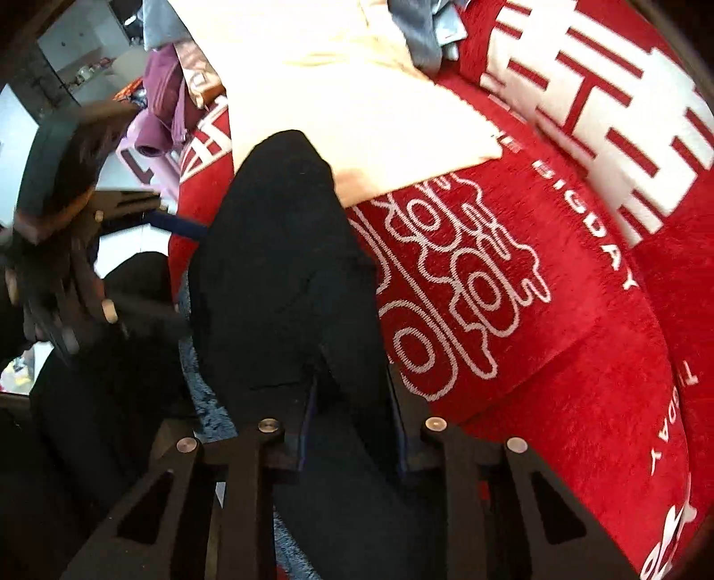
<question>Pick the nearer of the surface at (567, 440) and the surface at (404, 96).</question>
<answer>The surface at (567, 440).</answer>
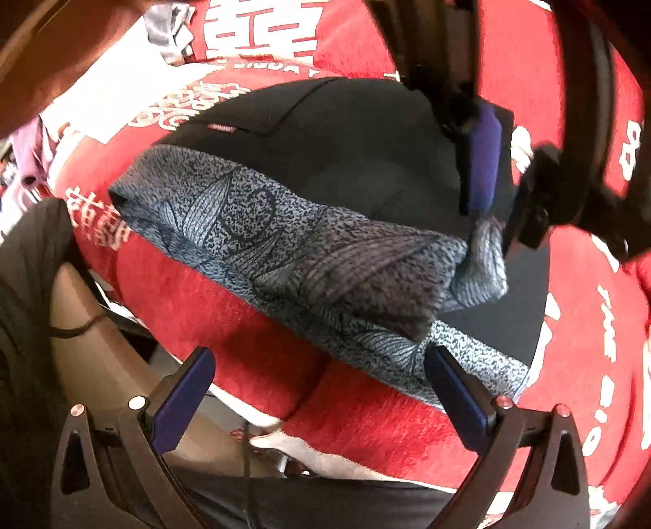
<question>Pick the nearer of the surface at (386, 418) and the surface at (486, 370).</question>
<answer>The surface at (486, 370).</answer>
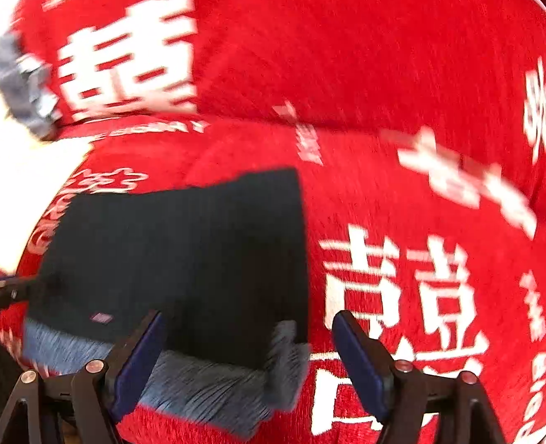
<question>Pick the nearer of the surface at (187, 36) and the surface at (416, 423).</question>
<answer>The surface at (416, 423).</answer>
